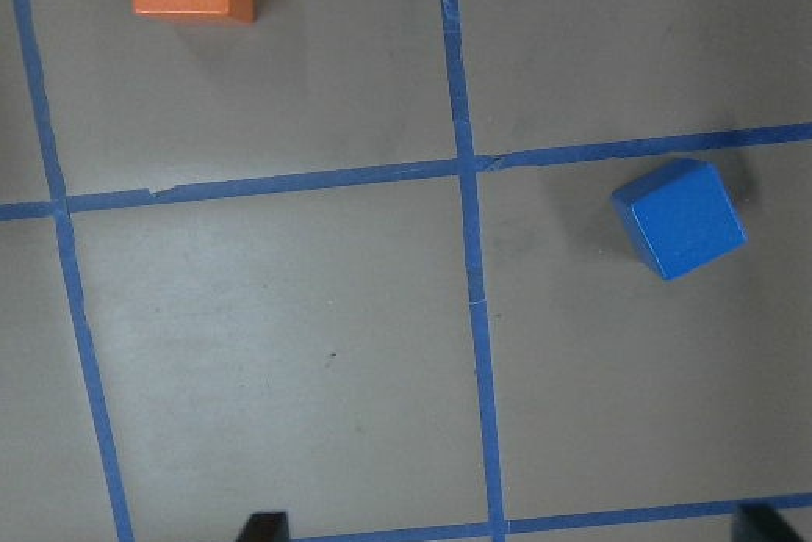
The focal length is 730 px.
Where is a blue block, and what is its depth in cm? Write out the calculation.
Location: (676, 210)
Edges: (656, 171), (702, 263)
Size in the image = sqrt((702 - 656)**2 + (263 - 171)**2) = 103 px
Real size ~ 5.9 cm
Distance from the camera = focal length * real size / size in the image = 730 * 5.9 / 103 = 41.8 cm
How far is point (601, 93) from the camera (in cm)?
42.4
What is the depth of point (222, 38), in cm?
41.7
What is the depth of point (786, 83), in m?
0.424
